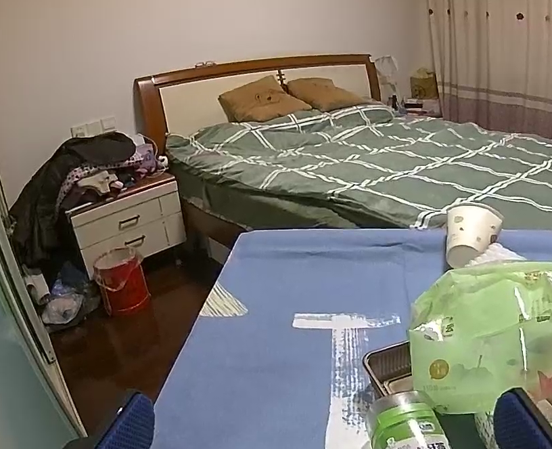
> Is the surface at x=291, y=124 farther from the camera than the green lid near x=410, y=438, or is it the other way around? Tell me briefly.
The surface at x=291, y=124 is further.
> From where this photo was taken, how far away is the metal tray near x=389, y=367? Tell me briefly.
Maybe 13.7in.
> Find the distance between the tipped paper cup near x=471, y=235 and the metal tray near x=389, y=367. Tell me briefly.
Estimated: 9.8in.
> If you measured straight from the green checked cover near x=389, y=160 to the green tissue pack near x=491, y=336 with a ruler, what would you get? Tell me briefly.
Close to 61.0in.
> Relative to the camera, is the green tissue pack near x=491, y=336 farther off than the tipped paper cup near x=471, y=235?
No.
